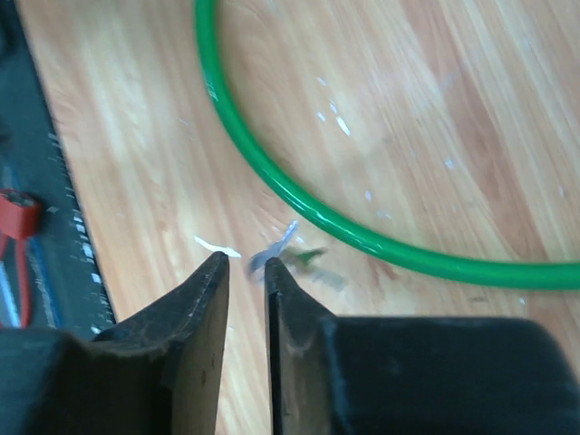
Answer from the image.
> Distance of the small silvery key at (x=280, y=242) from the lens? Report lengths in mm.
225 mm.
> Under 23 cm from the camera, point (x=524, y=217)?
Yes.
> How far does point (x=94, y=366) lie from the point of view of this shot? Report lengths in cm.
4.1 cm.
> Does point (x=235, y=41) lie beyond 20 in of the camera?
No.
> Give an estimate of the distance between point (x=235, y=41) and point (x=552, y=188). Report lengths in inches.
7.0 in.
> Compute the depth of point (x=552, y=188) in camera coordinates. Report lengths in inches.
6.7 in.
